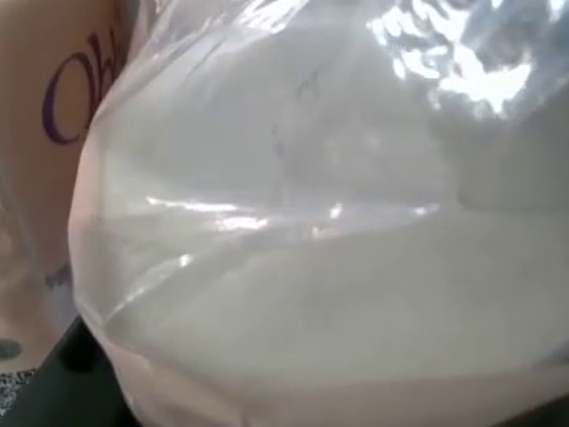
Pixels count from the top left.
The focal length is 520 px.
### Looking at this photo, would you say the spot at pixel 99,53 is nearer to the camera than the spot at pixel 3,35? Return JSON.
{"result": false}

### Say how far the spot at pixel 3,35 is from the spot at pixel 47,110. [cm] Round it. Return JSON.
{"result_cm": 2}

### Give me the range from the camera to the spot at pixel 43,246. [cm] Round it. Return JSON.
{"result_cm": 13}

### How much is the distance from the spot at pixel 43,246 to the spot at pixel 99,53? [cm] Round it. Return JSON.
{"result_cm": 5}

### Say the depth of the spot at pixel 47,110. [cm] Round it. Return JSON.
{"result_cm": 12}

